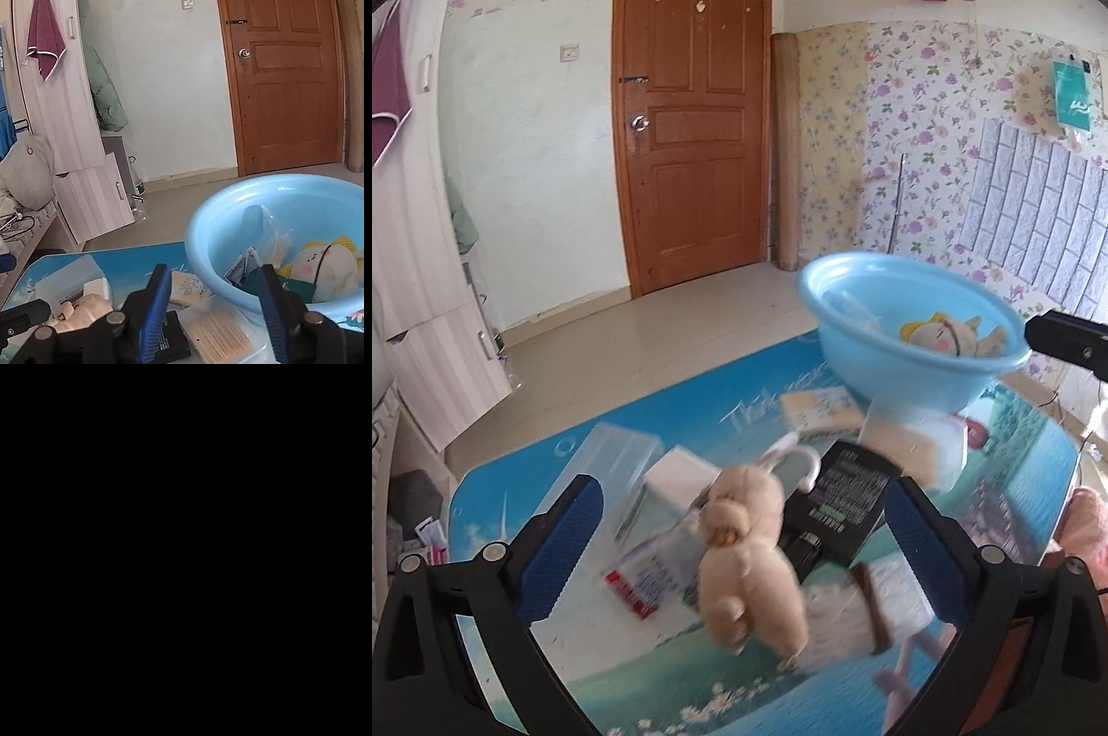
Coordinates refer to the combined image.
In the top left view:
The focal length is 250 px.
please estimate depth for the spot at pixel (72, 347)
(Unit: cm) 6.6
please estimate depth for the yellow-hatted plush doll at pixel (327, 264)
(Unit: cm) 21.3
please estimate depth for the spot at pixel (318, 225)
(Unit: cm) 31.8
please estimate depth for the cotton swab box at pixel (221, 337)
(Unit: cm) 22.3
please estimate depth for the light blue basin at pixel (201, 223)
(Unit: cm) 29.3
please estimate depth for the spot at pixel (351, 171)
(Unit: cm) 158.6
